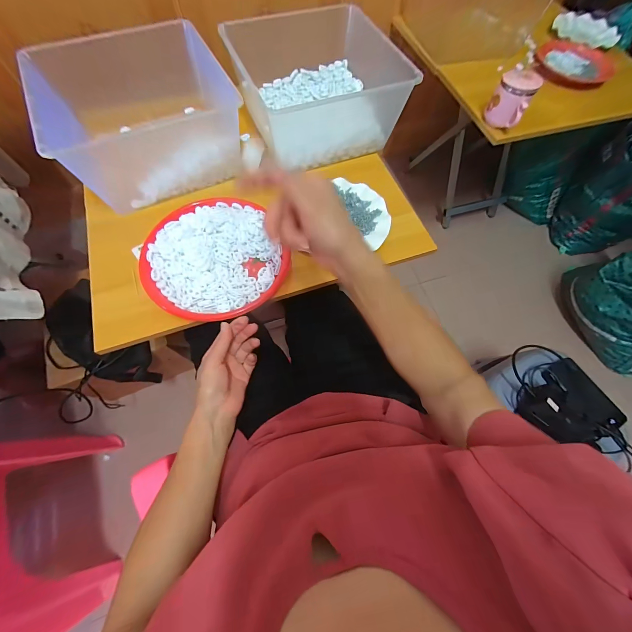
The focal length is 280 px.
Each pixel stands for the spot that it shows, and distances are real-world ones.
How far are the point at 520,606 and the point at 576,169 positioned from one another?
1.324 m

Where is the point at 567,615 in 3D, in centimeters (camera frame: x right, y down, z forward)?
(12.8, 15.2, 14.3)

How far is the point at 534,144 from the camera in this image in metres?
0.995

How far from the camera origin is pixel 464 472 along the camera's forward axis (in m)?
0.219

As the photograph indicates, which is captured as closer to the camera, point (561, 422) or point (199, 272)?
point (199, 272)

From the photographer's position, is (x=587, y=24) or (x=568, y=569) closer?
(x=568, y=569)

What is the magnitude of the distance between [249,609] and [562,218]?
1.438m

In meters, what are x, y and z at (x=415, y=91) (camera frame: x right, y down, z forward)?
(0.368, -0.828, 1.034)

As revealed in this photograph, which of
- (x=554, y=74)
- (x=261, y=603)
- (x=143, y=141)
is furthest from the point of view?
(x=554, y=74)

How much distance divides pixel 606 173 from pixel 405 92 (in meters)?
0.890

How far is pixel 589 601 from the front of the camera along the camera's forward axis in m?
0.143

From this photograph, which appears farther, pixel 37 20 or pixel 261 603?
pixel 37 20

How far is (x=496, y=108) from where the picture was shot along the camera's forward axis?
0.607m

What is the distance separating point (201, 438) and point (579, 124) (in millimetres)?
1208

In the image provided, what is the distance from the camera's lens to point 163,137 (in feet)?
1.712

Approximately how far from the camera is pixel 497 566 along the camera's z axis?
0.169 m

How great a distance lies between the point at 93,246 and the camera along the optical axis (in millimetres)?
482

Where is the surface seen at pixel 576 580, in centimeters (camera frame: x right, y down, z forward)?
(13.9, 14.1, 15.0)

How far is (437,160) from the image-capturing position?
1056 mm

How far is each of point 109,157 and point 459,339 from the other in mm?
1163

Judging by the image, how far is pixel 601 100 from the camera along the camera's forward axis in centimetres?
75.7

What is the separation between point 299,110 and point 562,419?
2.456ft

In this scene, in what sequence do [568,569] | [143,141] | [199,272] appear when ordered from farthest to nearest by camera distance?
1. [143,141]
2. [199,272]
3. [568,569]
